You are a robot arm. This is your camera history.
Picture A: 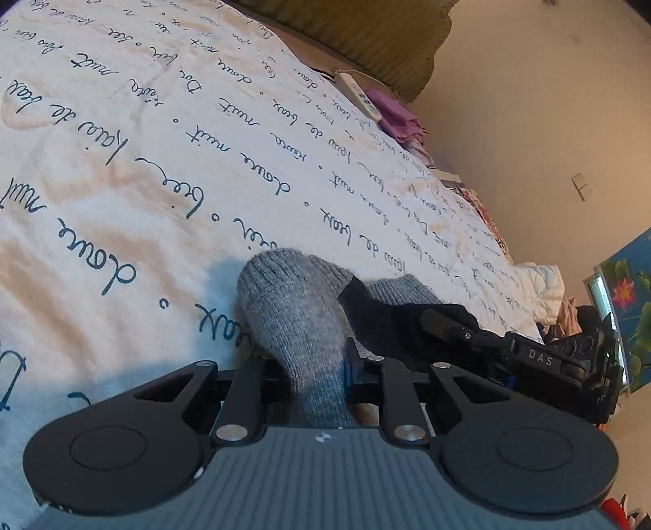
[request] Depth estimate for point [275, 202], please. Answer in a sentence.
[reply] The depth is 21.3 cm.
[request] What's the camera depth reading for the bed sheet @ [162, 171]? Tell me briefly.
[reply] 15.2 cm.
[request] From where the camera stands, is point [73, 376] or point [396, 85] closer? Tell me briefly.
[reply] Should be point [73, 376].
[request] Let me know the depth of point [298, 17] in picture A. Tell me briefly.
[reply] Roughly 71.7 cm.
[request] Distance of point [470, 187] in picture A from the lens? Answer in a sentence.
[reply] It's 175.3 cm away.
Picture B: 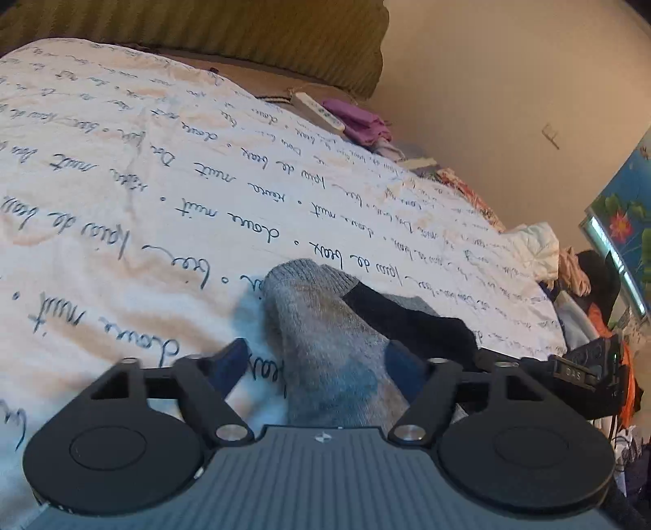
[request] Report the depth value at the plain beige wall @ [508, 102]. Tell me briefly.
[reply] Close to 145.3 cm.
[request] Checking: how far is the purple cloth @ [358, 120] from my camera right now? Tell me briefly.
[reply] Roughly 81.7 cm.
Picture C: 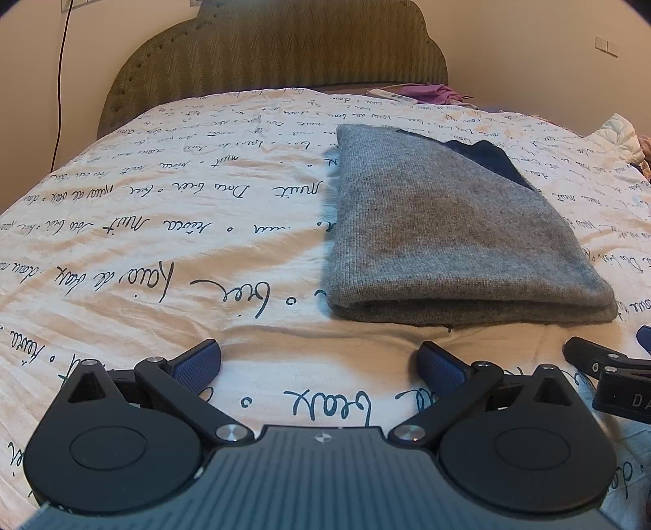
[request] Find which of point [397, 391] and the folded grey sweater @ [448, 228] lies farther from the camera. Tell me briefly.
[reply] the folded grey sweater @ [448, 228]
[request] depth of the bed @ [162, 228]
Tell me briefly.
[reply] Maybe 20.7 cm.
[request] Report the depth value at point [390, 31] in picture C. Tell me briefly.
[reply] 116.8 cm, roughly.
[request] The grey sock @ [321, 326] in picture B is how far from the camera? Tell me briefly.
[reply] Depth: 16.7 cm.
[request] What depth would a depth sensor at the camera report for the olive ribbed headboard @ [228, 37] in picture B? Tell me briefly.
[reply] Roughly 69.7 cm.
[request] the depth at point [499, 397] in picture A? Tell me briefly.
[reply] Maybe 7.1 cm.
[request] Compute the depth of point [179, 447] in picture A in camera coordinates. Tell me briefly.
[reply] Depth: 5.2 cm.
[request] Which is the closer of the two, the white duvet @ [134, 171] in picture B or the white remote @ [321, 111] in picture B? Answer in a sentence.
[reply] The white duvet is nearer the lens.
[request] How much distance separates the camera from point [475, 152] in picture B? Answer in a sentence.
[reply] That's 168.6 cm.
